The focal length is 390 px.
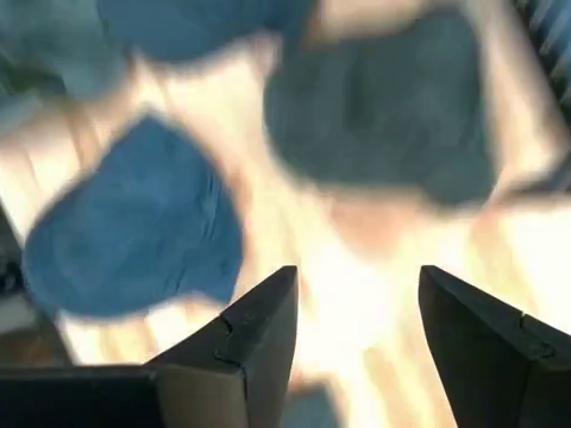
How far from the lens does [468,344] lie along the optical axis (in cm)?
7.3

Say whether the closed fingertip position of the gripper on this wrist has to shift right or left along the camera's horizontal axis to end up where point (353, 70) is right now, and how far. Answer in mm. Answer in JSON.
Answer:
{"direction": "right", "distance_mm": 40}

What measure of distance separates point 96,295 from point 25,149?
18.6 centimetres

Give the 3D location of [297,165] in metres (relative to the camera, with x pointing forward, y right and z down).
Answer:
(0.373, 0.013, -0.046)

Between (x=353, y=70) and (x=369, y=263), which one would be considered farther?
(x=369, y=263)

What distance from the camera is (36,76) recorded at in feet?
1.314

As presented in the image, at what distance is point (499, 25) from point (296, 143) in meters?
0.230

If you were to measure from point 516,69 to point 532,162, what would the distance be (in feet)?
0.302

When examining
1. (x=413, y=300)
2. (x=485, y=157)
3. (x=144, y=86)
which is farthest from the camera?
(x=144, y=86)

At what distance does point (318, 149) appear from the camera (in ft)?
1.182

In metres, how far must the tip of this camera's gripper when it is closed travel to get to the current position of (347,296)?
0.294

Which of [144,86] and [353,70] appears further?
[144,86]

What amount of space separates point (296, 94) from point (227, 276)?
0.184 meters

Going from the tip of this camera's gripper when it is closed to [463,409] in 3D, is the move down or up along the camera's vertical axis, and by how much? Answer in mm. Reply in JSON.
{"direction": "down", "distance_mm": 22}

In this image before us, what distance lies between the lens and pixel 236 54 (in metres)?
0.403

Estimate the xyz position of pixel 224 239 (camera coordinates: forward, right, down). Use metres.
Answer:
(0.403, -0.061, 0.026)

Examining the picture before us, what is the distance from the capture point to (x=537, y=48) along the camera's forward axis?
1.140 feet

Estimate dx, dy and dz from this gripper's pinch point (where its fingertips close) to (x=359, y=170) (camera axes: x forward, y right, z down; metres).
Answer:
(0.250, 0.048, -0.060)

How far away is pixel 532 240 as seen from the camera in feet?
1.162

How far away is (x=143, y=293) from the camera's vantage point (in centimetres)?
38.9

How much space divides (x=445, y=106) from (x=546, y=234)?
16.1cm

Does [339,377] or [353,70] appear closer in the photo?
[353,70]

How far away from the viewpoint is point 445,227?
1.214 ft

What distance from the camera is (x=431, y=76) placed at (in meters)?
0.342

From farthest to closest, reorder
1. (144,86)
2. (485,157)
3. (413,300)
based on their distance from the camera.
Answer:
(144,86) → (413,300) → (485,157)

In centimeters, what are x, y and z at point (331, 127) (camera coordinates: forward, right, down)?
(35.0, 4.2, -7.9)

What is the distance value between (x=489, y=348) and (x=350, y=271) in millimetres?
327
